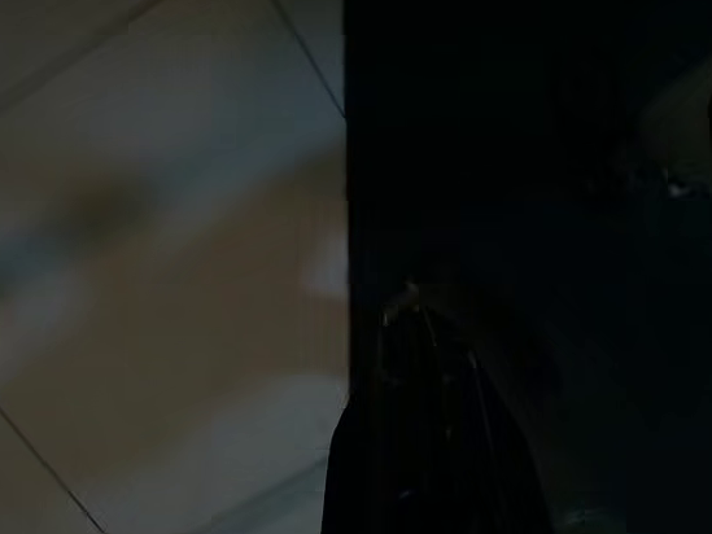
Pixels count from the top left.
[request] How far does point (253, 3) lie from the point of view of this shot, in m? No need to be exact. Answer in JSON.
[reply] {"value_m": 0.57}
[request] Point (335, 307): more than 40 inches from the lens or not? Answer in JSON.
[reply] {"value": false}
